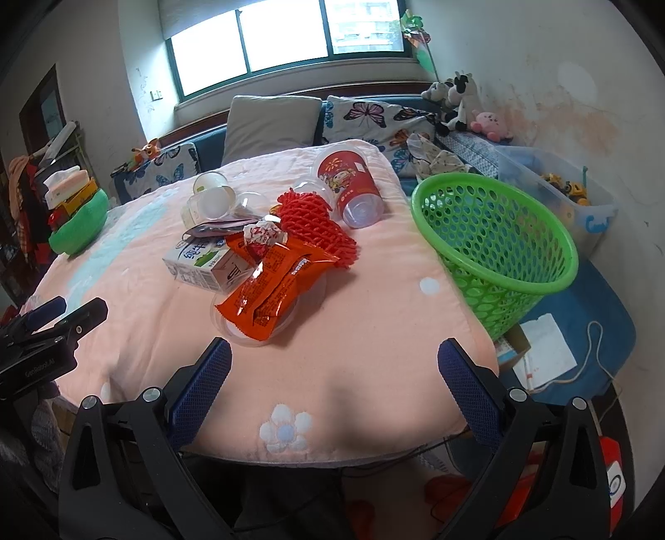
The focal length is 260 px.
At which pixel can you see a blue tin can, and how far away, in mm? Not in view
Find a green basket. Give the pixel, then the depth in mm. (495, 249), 438 millimeters
